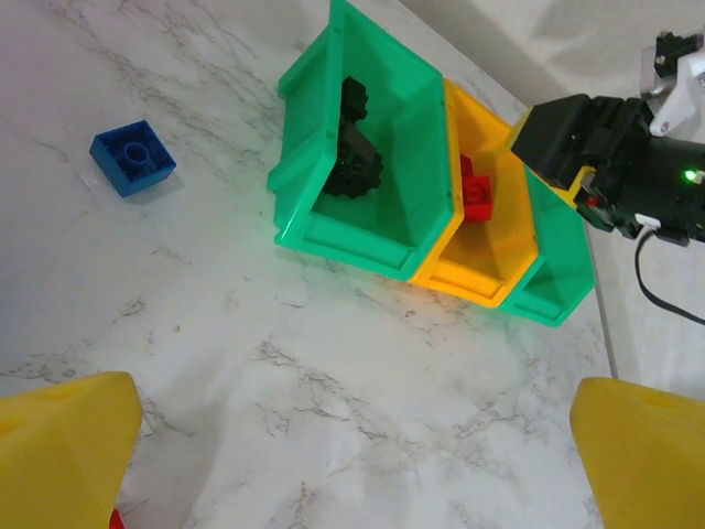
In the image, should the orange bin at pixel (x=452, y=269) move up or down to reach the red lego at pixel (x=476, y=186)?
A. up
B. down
A

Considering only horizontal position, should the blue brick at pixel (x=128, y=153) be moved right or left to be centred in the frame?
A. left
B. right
B

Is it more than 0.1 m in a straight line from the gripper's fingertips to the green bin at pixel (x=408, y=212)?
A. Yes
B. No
A

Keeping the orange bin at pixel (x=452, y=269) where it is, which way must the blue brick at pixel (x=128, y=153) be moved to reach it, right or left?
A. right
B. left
A

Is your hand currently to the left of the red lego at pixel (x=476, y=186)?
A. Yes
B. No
A

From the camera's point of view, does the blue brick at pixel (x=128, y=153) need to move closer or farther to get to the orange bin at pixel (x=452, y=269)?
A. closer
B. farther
B

